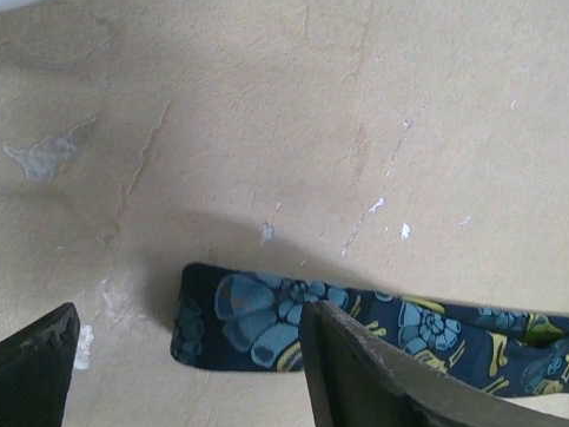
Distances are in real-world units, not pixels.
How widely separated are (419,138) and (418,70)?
0.029m

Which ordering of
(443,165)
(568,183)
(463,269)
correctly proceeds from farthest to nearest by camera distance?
(568,183), (463,269), (443,165)

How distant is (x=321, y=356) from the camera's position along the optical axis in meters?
0.142

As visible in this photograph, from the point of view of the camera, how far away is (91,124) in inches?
6.43

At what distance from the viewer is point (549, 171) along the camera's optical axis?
0.907 ft

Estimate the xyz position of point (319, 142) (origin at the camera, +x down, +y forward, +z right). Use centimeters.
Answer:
(-2.9, 20.7, 1.4)

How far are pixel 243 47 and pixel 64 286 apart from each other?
0.349ft

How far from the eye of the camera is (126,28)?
0.534 ft

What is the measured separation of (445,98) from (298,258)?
9.7 centimetres

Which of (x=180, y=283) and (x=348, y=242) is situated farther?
(x=348, y=242)

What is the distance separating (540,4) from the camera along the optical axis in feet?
0.817

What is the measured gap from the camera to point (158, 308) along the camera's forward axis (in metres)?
0.188

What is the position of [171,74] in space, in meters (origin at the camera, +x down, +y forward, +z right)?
(-0.048, 0.173, -0.039)

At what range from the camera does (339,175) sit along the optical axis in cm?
21.5

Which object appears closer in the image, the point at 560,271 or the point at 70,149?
the point at 70,149

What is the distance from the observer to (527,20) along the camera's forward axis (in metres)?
0.247

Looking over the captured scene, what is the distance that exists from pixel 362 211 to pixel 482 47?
9.2 cm

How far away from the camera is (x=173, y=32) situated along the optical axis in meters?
0.171

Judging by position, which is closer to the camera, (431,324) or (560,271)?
(431,324)

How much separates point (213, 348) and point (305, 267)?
55 mm

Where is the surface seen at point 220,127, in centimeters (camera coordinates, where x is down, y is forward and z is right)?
(-3.1, 18.6, -2.4)

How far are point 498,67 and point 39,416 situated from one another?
0.234 m

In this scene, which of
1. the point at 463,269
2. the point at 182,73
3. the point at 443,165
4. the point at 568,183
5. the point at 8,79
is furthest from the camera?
the point at 568,183
